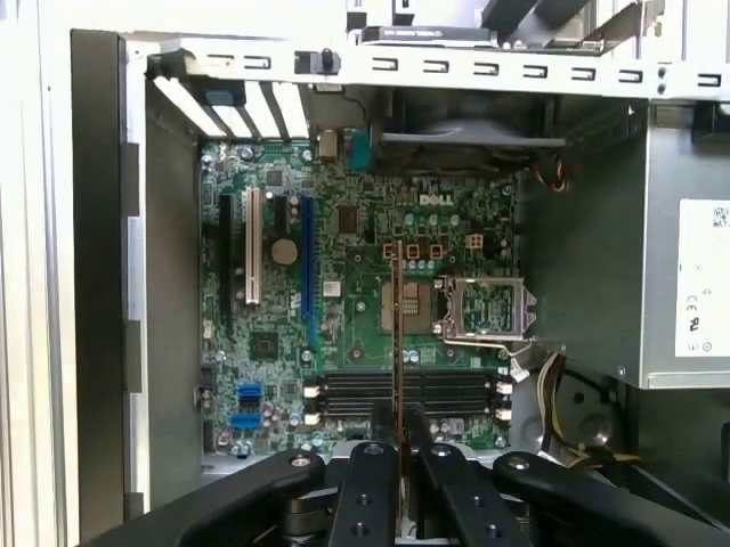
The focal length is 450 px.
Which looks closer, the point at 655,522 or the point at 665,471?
the point at 655,522

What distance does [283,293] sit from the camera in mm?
351

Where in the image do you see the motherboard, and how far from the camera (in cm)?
(365, 228), 35.3 cm

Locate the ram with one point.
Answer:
(396, 331)

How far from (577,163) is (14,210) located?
29.8 cm

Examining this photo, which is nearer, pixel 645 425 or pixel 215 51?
pixel 215 51

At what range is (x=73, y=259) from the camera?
0.19 m

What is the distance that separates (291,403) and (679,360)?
0.26 metres

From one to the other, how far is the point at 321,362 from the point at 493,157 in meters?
0.20

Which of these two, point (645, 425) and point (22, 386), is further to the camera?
point (645, 425)

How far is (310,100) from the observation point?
0.844 feet

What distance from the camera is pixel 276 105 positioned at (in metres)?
0.27

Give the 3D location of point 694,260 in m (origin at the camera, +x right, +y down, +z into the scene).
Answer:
(0.163, -0.009, 0.222)

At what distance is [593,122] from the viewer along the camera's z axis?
0.26 metres

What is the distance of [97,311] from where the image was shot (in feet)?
0.62

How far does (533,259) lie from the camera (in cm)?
34.6

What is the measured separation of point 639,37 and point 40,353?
1.128 ft

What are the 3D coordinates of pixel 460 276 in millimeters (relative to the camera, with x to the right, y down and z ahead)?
(74, -2, 356)

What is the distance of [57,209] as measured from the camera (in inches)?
7.33

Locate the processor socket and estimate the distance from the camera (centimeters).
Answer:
(489, 313), 36.3 centimeters
